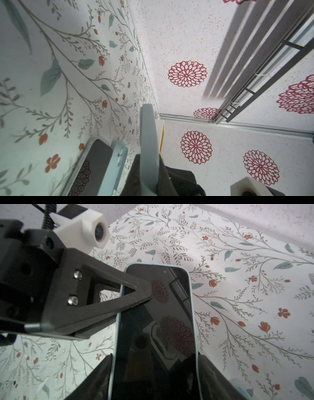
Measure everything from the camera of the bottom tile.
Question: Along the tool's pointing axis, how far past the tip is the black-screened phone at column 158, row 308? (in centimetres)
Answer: 2.7cm

